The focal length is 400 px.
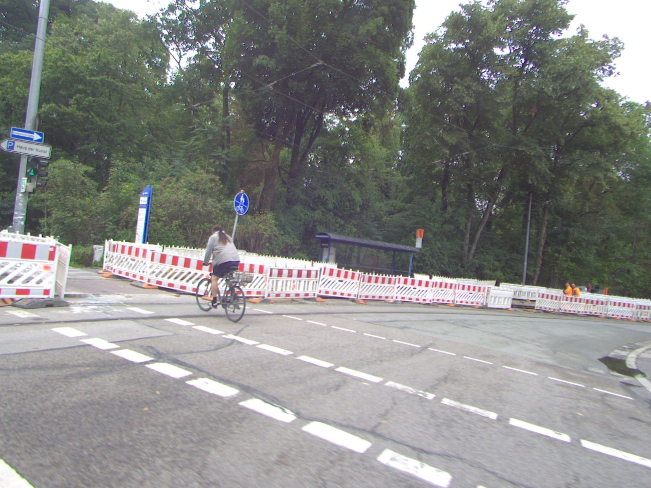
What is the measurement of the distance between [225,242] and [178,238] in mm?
9989

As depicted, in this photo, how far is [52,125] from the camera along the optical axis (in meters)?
22.5

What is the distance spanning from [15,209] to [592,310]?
3371cm

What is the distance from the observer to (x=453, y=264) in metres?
30.6

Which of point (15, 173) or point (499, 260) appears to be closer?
point (15, 173)

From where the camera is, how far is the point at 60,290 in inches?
291

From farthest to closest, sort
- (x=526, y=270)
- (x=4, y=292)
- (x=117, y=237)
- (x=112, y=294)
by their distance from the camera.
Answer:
(x=526, y=270)
(x=117, y=237)
(x=112, y=294)
(x=4, y=292)

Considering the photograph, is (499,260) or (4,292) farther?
(499,260)

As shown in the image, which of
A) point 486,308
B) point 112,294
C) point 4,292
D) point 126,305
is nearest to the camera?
point 4,292

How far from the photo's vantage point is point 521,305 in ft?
85.5

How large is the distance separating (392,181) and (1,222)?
36.9 m

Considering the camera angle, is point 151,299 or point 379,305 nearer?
point 151,299

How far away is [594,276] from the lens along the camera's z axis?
34986 mm

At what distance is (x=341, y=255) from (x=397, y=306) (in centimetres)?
1118

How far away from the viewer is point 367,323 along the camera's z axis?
10022mm

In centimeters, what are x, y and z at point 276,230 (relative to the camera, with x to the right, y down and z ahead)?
(-251, -67, 2065)

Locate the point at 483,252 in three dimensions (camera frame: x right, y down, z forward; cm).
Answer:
(1300, 69, 3347)

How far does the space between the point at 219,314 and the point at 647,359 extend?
37.8 feet

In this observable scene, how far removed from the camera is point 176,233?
16477 mm

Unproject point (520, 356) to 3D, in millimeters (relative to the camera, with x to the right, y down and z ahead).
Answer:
(4215, 2352, 8746)

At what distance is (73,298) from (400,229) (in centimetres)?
2538

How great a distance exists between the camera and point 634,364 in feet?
33.7

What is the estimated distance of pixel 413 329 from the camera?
10.2 m
